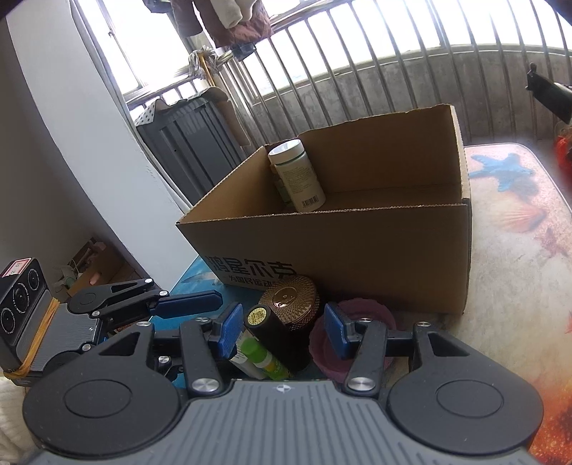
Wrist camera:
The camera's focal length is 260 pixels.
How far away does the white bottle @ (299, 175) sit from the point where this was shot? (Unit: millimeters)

360 millimeters.

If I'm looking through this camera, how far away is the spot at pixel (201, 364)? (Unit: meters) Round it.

0.07 meters.

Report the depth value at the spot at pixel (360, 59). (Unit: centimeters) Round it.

116 centimeters.

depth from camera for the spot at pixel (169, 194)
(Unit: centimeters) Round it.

101 centimeters.

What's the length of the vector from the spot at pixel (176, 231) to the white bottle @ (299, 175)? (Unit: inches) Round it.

30 inches.

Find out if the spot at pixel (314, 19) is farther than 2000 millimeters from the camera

No.

